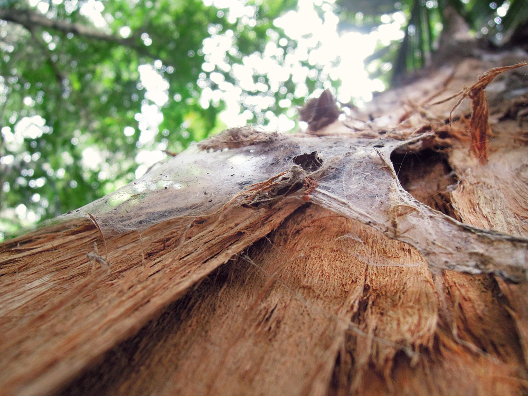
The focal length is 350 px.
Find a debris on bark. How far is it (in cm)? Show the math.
Location: (320, 111)
Edge pixels: (306, 122), (335, 99)
Size in pixels = sqrt((335 - 306)**2 + (122 - 99)**2) = 37 px
Physical size ~ 2.7 cm
Distance from the camera = focal length * physical size / size in pixels = 350 * 2.7 / 37 = 25.5 cm
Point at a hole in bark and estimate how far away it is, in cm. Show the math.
Location: (426, 178)
Edge pixels: (395, 151), (459, 219)
Size in pixels = sqrt((459 - 395)**2 + (219 - 151)**2) = 93 px
Physical size ~ 4.6 cm
Distance from the camera = focal length * physical size / size in pixels = 350 * 4.6 / 93 = 17.3 cm
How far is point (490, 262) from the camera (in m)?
0.108
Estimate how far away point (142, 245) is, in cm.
13.4
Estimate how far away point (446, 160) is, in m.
0.179
